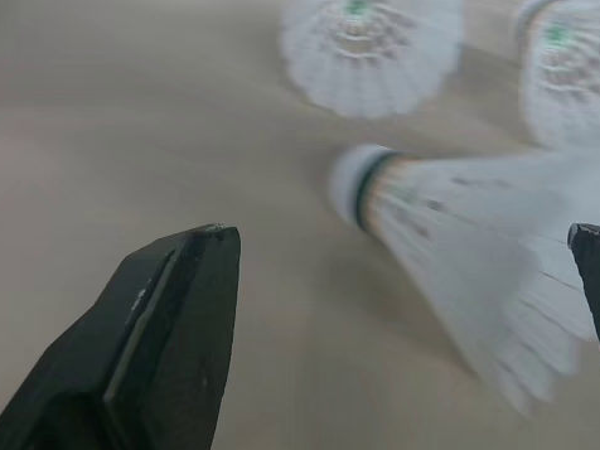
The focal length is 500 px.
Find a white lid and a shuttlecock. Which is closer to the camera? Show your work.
White lid: at (354, 161), depth ≈ 16.2 cm
Shuttlecock: at (372, 33), depth ≈ 20.5 cm
Depths: 16.2 < 20.5
Closer to the camera: white lid
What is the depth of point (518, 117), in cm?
19.6
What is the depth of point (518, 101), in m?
0.201
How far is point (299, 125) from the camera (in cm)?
19.4
